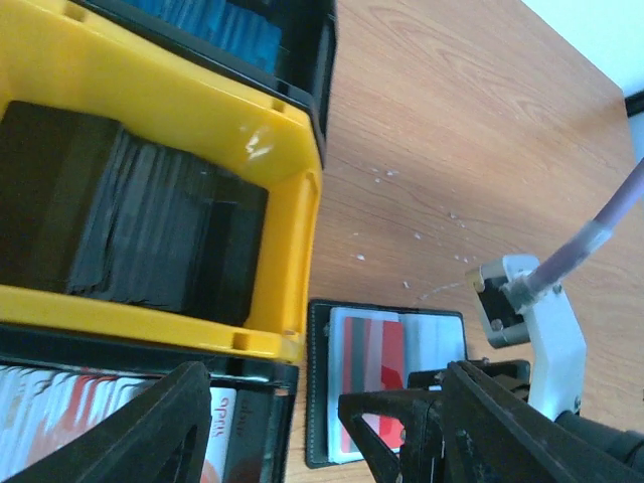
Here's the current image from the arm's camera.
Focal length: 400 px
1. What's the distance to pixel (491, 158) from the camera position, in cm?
43.3
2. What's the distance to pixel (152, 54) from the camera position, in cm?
16.5
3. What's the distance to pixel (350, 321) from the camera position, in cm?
27.1
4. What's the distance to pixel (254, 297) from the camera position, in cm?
23.2
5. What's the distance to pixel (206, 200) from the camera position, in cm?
22.4
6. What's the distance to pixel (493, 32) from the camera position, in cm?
50.1
